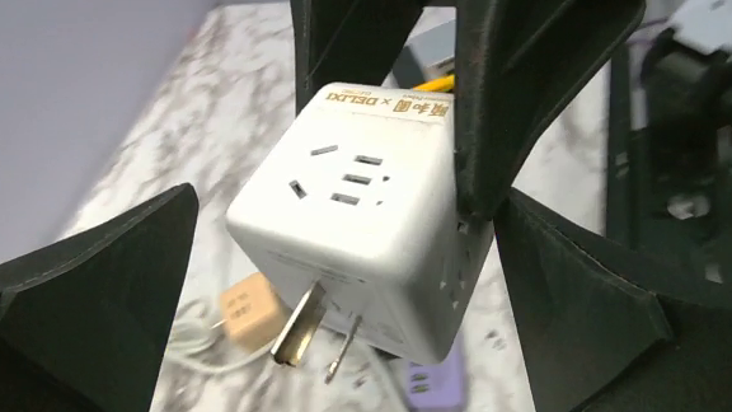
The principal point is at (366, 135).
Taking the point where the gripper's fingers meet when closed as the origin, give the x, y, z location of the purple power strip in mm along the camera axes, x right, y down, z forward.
68, 201, 284
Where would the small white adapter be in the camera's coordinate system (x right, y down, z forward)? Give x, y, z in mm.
-5, 20, 124
